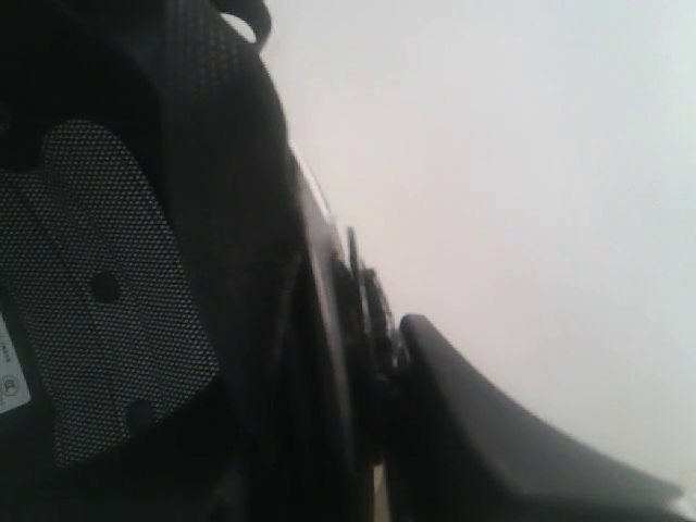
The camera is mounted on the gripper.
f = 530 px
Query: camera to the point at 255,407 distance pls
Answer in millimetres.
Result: 77
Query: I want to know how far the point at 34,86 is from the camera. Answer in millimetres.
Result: 156
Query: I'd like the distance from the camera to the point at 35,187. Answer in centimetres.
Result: 16.3
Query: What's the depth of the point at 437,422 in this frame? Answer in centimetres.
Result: 7.9
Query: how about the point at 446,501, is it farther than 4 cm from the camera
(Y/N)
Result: Y
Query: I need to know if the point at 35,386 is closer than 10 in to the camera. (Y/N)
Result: Y
